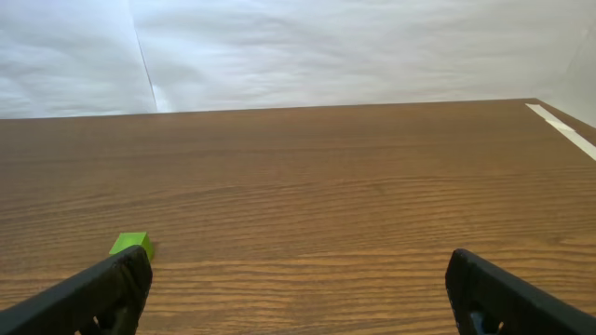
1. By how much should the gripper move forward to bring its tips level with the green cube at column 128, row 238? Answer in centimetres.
15.9 centimetres.
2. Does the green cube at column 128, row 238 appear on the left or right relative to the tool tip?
Pretty sure it's left.
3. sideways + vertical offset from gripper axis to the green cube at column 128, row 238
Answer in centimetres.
Move 17.2 centimetres left and 13.1 centimetres down.
